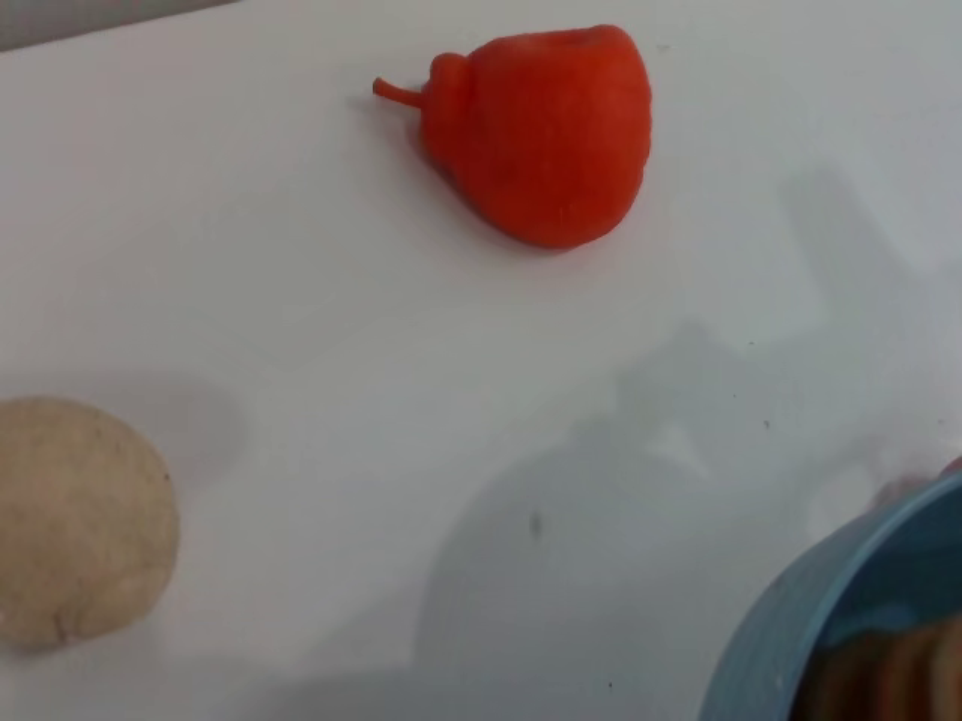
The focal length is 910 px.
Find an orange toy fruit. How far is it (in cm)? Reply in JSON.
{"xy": [535, 120], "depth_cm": 30.6}
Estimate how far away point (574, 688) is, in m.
0.27
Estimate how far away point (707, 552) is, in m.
0.31
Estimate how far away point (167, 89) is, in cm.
32.0
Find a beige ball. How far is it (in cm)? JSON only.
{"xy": [87, 509], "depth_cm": 20.4}
